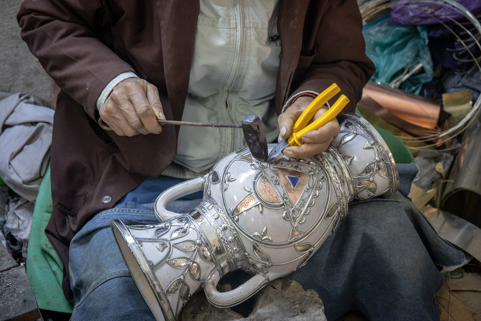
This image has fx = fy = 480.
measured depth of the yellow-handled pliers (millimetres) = 647
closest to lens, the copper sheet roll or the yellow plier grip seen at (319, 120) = yellow plier grip
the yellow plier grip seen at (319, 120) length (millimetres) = 96
